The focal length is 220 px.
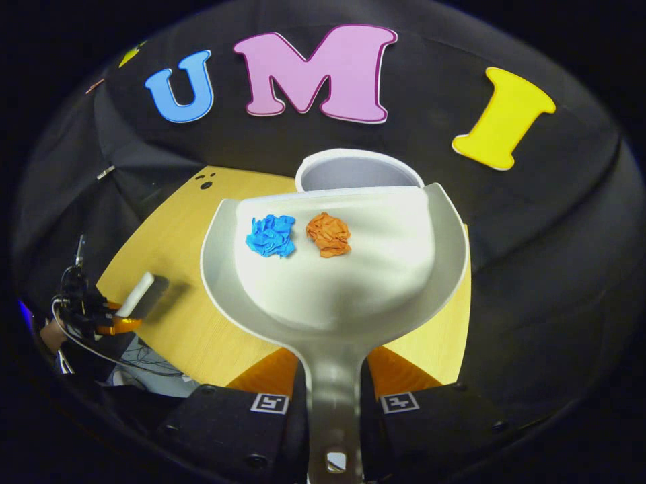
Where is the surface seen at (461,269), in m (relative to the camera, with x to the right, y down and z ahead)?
(0.087, 0.020, 0.114)

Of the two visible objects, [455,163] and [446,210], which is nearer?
[446,210]

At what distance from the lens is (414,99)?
208 mm

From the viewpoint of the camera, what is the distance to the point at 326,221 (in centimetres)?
16.5

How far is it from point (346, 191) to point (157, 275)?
41.4cm

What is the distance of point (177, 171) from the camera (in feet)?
1.79

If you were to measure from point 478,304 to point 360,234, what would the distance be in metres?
0.33

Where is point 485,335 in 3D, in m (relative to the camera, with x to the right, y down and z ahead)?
(0.289, 0.188, 0.267)

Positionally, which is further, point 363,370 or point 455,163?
point 455,163

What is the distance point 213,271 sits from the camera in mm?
141

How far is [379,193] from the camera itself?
0.17 m

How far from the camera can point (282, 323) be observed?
14.1 cm

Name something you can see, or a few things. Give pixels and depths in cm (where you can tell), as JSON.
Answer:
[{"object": "round yellow table", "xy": [182, 316], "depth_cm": 29.7}, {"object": "blue paper wad", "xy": [270, 235], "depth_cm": 16.6}, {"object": "orange wad", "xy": [329, 234], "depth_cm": 16.1}, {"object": "grey dustpan", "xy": [364, 269], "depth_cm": 15.2}, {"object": "broom", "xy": [131, 302]}, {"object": "white ribbed bin", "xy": [357, 171]}]

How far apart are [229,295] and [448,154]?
360 millimetres

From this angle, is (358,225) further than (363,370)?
Yes

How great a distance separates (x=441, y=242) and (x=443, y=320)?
223 mm

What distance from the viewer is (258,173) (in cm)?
52.8

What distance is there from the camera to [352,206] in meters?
0.17
